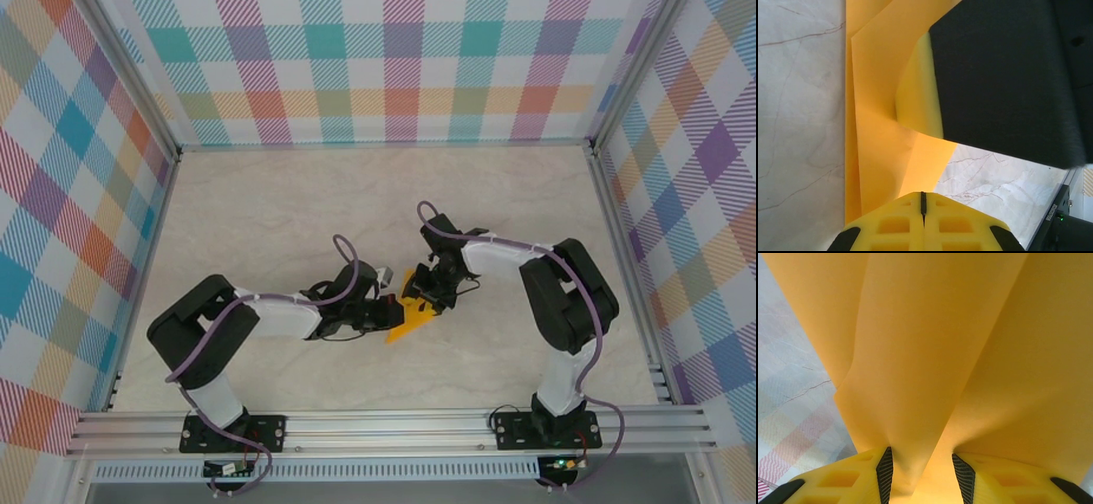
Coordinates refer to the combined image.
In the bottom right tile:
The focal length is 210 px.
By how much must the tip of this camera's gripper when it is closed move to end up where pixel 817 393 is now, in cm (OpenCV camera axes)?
(-5.7, -2.7, 1.5)

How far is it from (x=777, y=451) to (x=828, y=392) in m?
0.203

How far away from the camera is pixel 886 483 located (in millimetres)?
82

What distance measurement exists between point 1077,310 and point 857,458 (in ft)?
0.260

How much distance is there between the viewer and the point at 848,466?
0.071 m

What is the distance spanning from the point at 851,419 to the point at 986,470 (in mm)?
66

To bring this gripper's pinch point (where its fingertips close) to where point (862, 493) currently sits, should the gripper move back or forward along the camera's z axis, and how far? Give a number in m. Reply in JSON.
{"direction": "back", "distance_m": 0.036}

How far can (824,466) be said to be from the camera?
7.1 cm

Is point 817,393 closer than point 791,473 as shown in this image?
Yes

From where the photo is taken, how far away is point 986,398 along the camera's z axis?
63mm

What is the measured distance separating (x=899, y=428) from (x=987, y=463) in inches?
1.46

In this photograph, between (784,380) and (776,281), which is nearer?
(776,281)

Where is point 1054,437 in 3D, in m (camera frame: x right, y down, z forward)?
(0.040, 0.018, 0.062)

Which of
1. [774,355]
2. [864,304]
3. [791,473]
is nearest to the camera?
[864,304]

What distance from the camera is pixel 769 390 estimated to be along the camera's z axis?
0.132 meters

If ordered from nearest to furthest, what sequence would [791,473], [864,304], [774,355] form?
[864,304] < [774,355] < [791,473]

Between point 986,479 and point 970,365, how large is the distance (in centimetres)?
3.5

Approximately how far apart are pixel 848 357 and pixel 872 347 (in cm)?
1.6

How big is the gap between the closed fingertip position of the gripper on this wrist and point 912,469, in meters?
0.020

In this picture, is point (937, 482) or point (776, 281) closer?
point (776, 281)

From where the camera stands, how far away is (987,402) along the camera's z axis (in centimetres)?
6.4

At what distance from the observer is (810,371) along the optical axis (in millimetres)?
96

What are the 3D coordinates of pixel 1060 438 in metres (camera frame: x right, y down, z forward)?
(0.041, 0.018, 0.061)

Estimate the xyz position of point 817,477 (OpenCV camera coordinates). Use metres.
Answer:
(-0.033, 0.031, 0.064)

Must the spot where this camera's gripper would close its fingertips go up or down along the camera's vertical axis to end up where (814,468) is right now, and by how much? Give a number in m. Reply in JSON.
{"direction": "down", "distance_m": 0.060}

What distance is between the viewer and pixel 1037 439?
0.212 ft

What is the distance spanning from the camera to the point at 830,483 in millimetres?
66
